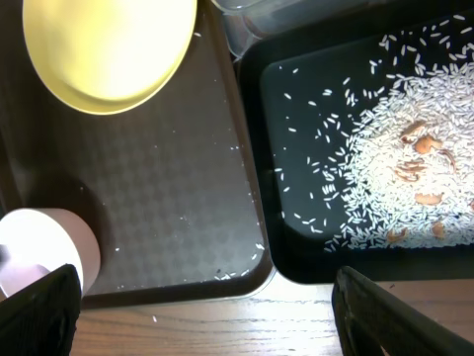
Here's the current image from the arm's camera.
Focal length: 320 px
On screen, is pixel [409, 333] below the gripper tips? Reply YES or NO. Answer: YES
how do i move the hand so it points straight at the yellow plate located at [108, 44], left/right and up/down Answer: left by 94 mm / up by 58 mm
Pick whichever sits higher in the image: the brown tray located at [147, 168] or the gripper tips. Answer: the brown tray located at [147, 168]
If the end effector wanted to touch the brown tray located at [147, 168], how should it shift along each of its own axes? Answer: left by 56 mm / down by 54 mm / forward by 220 mm
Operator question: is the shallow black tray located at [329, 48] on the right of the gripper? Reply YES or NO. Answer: YES
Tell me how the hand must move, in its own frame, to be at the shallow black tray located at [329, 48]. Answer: right by 98 mm / up by 58 mm / forward by 198 mm
